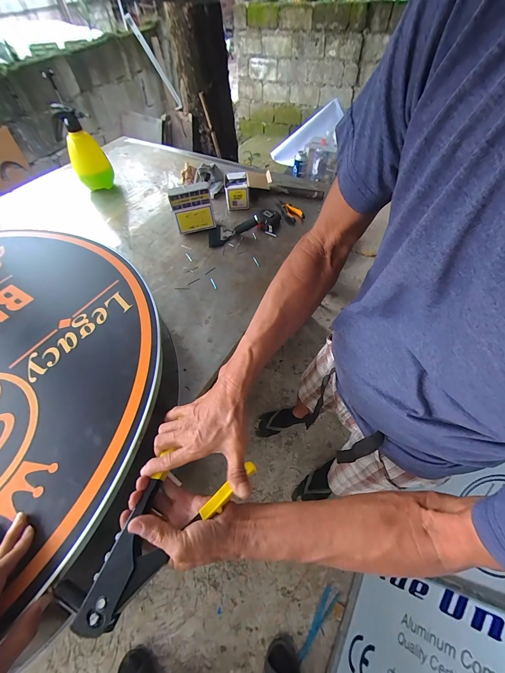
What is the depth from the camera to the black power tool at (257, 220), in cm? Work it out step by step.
Opposite edges: (208, 235), (281, 219)
True size across the line of sight ≈ 25.1 cm
Apparent size = sqrt((281 - 208)^2 + (235 - 219)^2) = 75 px
Focal length ≈ 280 px
Depth = focal length * true size / apparent size = 280 * 25.1 / 75 = 93.7 cm
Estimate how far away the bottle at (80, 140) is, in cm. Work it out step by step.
Opposite edges: (41, 71), (111, 189)
True size across the line of sight ≈ 49.8 cm
Apparent size = sqrt((111 - 41)^2 + (189 - 71)^2) = 137 px
Depth = focal length * true size / apparent size = 280 * 49.8 / 137 = 101.8 cm
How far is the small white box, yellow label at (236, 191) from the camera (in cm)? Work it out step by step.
Opposite edges: (234, 171), (238, 210)
True size across the line of sight ≈ 14.5 cm
Apparent size = sqrt((238 - 234)^2 + (210 - 171)^2) = 39 px
Depth = focal length * true size / apparent size = 280 * 14.5 / 39 = 104.1 cm
